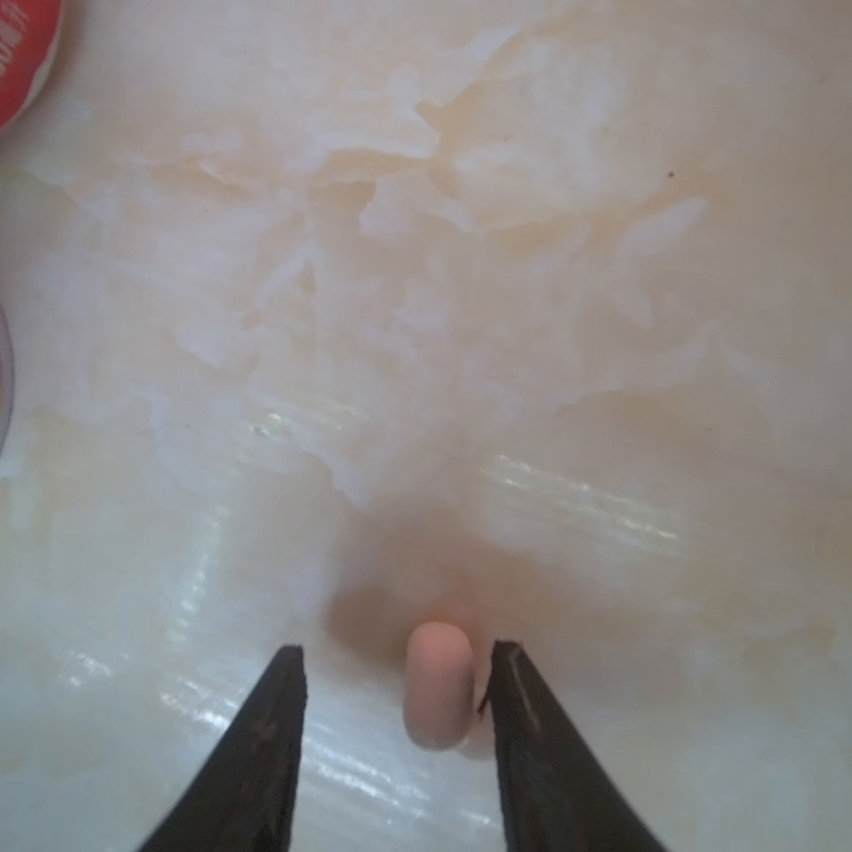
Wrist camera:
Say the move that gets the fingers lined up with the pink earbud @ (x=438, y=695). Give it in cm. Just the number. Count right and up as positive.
[+0.9, -0.7]
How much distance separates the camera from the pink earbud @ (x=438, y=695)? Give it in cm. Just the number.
9.9
